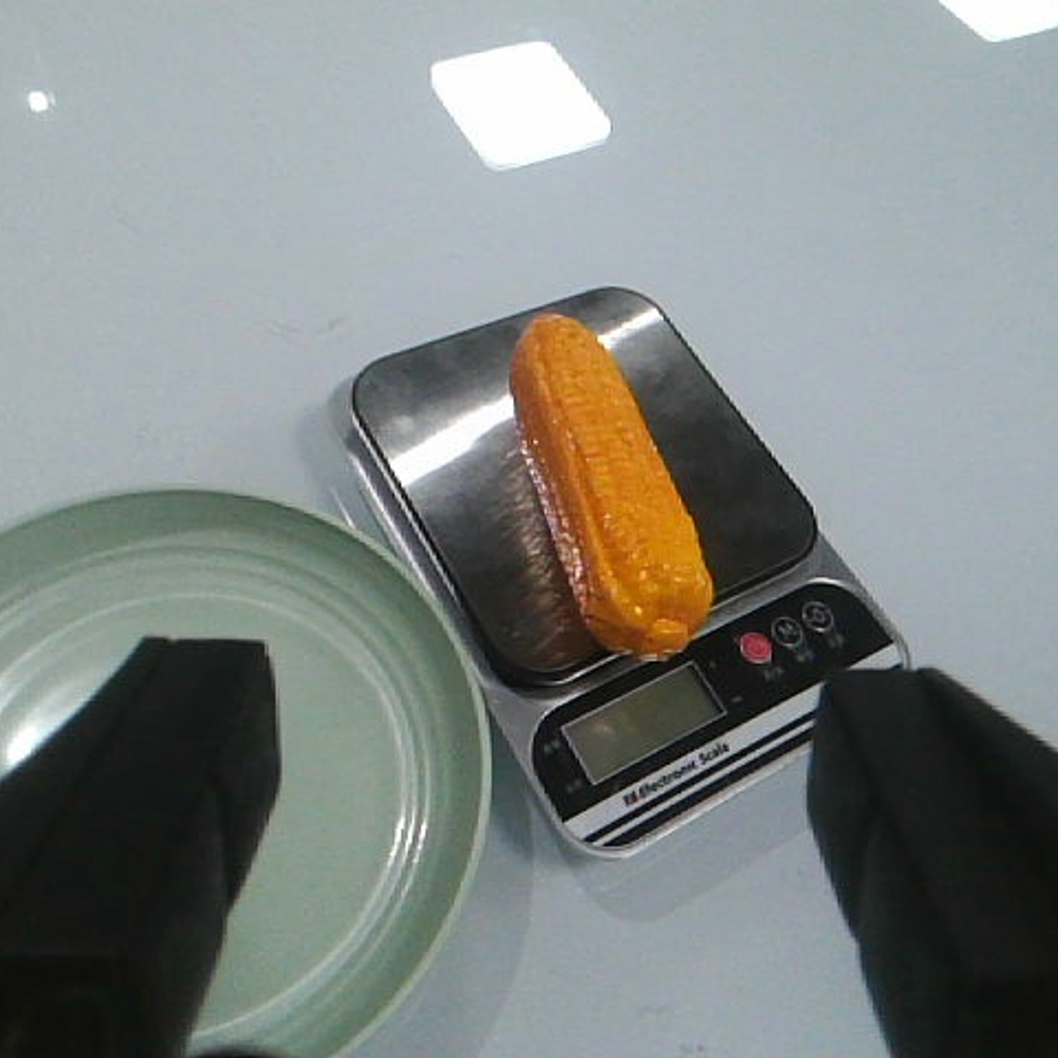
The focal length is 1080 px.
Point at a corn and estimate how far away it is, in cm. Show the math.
Position in the image: (618, 516)
Endpoints: (543, 508), (663, 463)
Apparent span = √((663 − 543)² + (508 − 463)²) = 128 px
Actual span ≈ 4.3 cm
Depth = focal length × actual span / apparent span = 1080 × 4.3 / 128 = 36.3 cm
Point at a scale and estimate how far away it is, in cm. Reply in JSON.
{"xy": [627, 743], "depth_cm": 35.3}
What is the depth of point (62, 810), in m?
0.083
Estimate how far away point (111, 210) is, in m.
0.484
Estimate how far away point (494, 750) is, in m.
0.368
